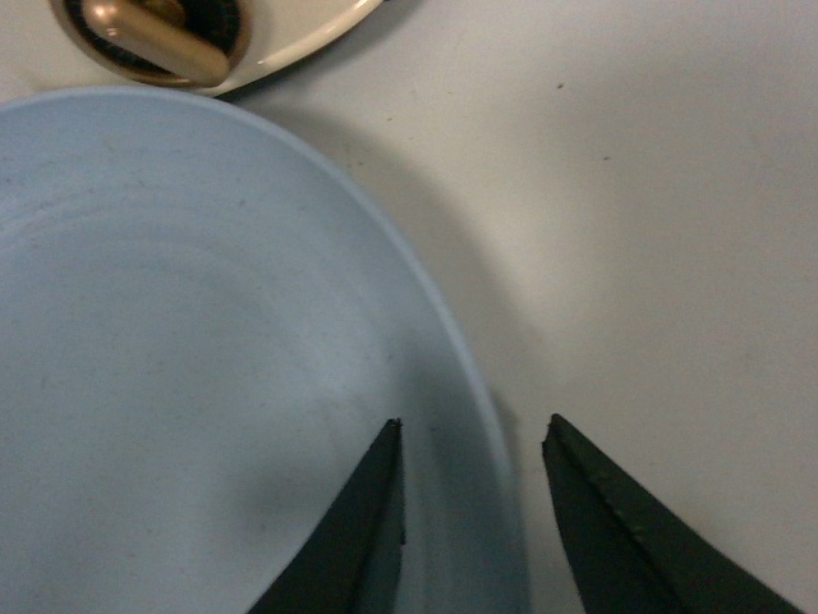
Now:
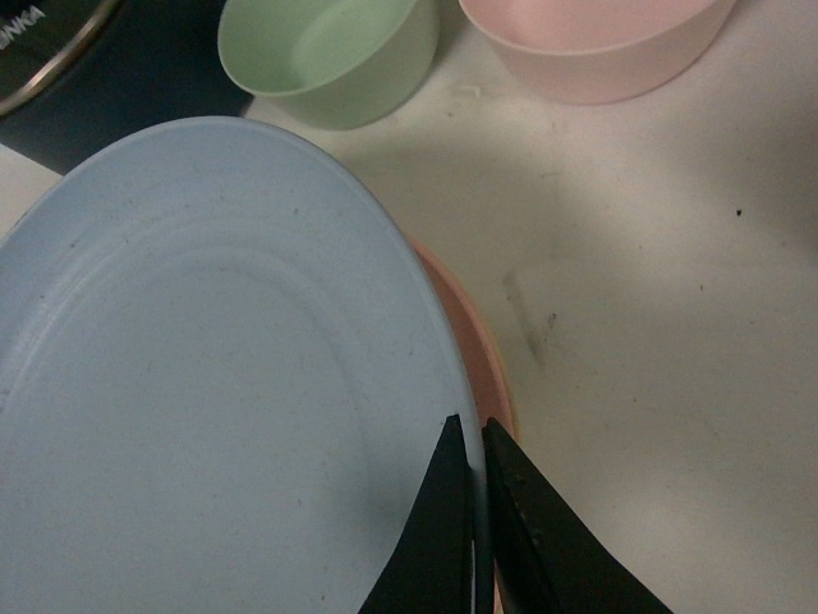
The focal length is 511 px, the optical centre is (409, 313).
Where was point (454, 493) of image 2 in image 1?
on the gripper
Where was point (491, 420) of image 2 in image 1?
on the gripper
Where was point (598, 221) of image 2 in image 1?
out of view
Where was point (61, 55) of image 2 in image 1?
out of view
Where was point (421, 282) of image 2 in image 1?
moved
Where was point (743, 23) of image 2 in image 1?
out of view
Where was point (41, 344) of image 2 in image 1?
out of view
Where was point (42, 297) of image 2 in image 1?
out of view
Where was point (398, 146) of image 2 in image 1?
out of view
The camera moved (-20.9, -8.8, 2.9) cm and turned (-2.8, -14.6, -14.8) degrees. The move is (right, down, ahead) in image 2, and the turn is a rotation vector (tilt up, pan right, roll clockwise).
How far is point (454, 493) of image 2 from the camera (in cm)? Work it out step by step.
In image 1: it moves with the camera, so can't triangulate
Depth ≈ 7.6 cm
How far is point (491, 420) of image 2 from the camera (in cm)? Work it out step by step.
In image 1: it moves with the camera, so can't triangulate
Depth ≈ 9.6 cm
